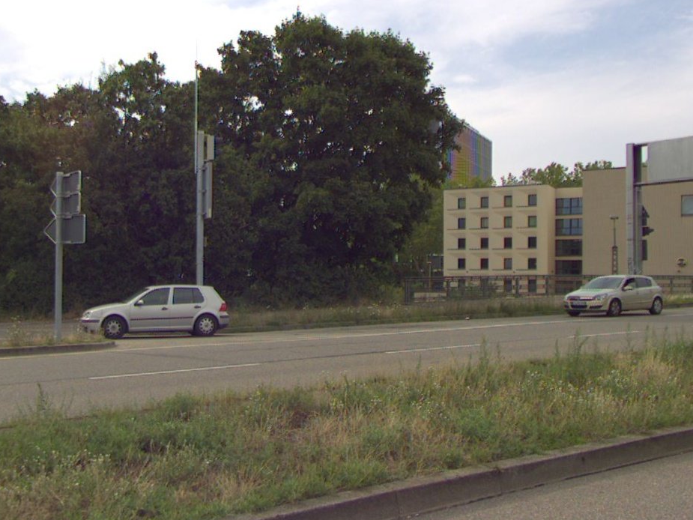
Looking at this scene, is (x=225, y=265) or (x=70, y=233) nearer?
(x=70, y=233)

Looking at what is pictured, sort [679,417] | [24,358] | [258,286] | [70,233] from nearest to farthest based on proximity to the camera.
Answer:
[679,417]
[24,358]
[70,233]
[258,286]

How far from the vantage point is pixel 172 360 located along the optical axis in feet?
35.6

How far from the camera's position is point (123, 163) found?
89.8 feet

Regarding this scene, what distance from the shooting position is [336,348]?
1315 cm

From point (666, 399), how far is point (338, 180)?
22.7 meters

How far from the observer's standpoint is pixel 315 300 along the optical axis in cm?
2986

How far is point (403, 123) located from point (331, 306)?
33.2 ft

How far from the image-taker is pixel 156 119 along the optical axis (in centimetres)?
2682

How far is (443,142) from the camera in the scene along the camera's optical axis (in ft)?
114

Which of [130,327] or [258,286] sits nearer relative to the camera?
[130,327]

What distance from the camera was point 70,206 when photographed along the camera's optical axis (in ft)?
46.7

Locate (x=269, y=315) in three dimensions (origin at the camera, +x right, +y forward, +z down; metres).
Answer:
(-2.50, 23.75, 1.73)

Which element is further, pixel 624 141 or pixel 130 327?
pixel 624 141

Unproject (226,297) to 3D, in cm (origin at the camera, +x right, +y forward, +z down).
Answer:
(-330, 2009, 101)

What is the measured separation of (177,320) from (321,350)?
306 inches

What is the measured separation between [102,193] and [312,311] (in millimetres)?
9195

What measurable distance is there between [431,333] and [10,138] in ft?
64.0

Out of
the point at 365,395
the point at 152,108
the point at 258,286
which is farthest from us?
the point at 258,286

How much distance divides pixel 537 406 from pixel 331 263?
28670 mm

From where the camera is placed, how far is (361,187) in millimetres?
29902

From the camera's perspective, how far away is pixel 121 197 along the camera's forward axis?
28.4 m

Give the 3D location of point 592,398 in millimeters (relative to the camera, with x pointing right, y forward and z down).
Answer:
(1991, 6620, 1107)
